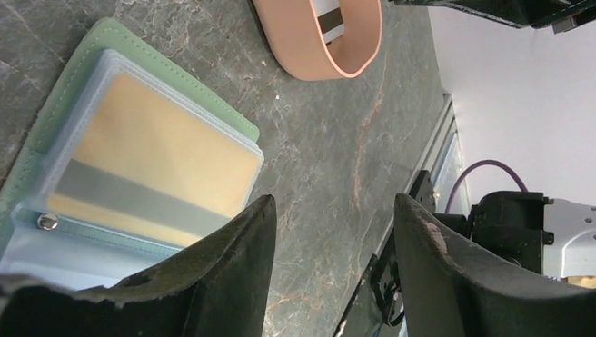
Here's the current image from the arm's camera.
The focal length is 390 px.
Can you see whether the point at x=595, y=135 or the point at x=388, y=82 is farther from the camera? The point at x=595, y=135.
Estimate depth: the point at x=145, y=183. 0.167m.
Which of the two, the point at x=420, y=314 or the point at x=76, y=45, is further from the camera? The point at x=76, y=45.
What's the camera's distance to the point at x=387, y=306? 0.395m.
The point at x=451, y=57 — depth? 0.608m.
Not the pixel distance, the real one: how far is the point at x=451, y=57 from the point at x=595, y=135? 0.256m.
